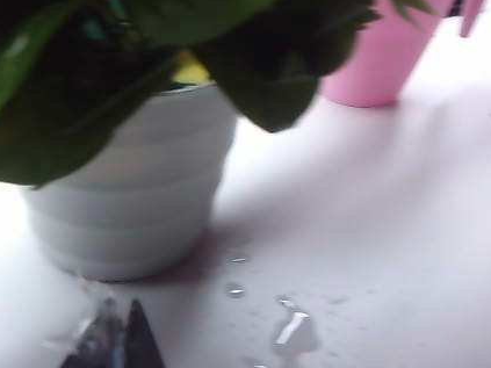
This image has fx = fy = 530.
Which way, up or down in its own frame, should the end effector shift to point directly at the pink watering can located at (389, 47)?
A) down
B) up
A)
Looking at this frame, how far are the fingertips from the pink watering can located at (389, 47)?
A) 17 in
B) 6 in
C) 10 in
A)
